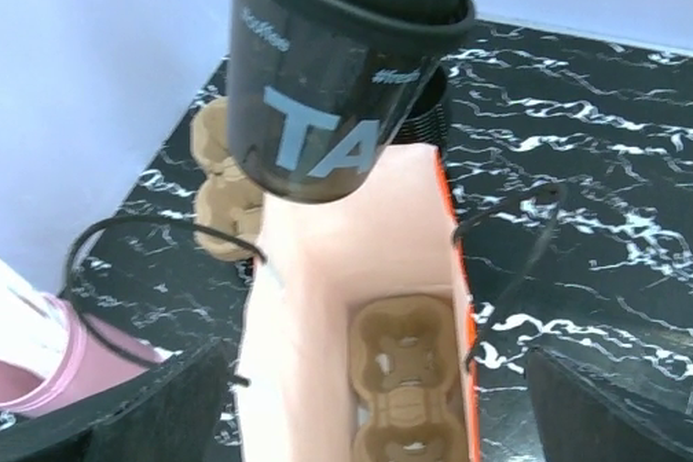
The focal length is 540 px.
What's the spacing between the jaw tips and the cup at x=88, y=370?
about 42.3 cm
The cardboard carrier on the left side of the tool? Write 1 for yes and 0 for no.
1
How far must I push the gripper forward so the fingertips line up with the cardboard carrier?
about 15.8 cm
